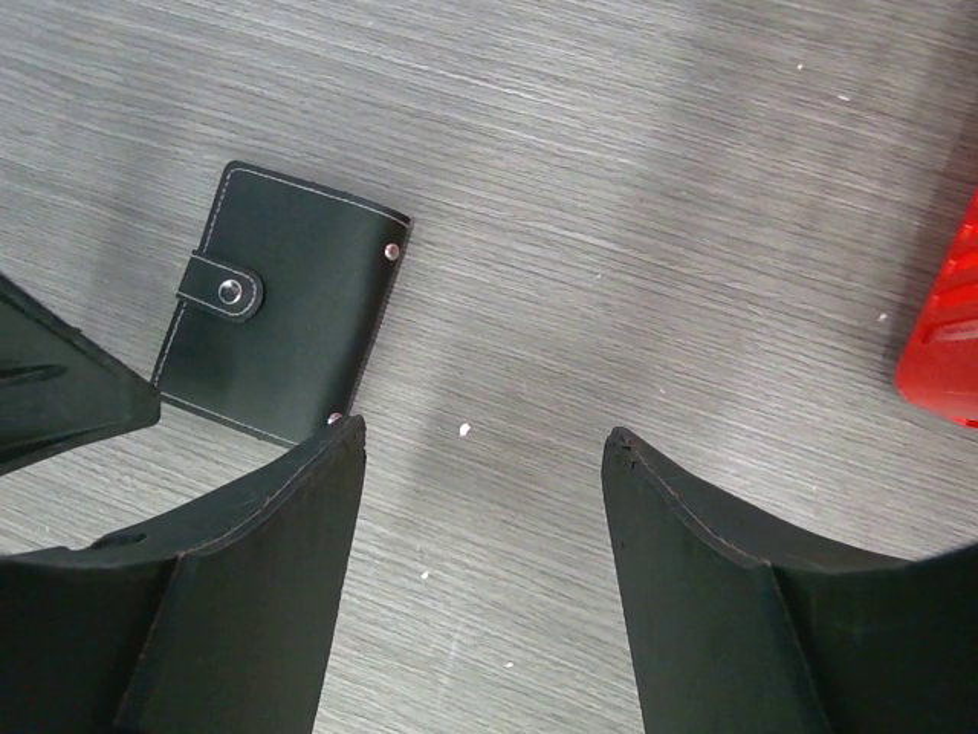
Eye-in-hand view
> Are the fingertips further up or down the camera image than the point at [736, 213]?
down
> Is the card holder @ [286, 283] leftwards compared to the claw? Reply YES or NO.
YES
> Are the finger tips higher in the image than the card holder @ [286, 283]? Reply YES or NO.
NO
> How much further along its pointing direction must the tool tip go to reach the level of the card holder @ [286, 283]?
about 3.8 inches
